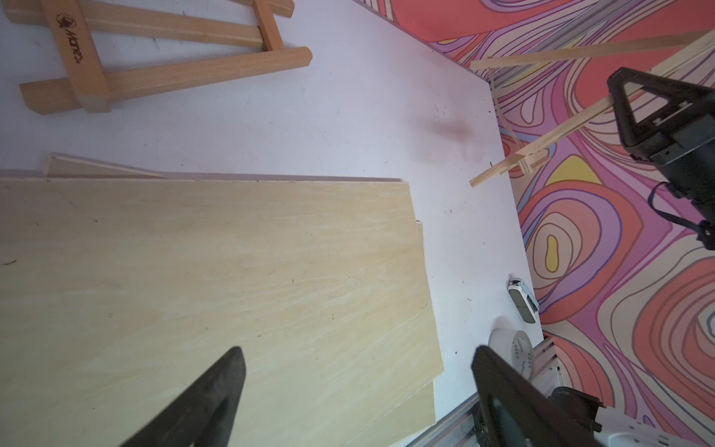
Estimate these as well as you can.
**Question:** In this camera frame, is the stouter easel seen at x=90, y=89 above or below where the gripper is pointing, i.e. should it move up or down? Use a full sentence.
**Answer:** In the wrist camera frame, the gripper points at the stouter easel seen at x=90, y=89 by going up.

**Question:** Should the hand be moved left or right to match up with the stouter easel seen at x=90, y=89? Use a full sentence.
**Answer:** Relative to the end effector, the stouter easel seen at x=90, y=89 falls on the left.

**Question:** How far ahead of the fingertips is the stouter easel seen at x=90, y=89, measured along the gripper's pointing direction? Use a full sentence.
**Answer:** Only counting the approach direction, the stouter easel seen at x=90, y=89 is forward of the fingertip plane by 15.7 cm.

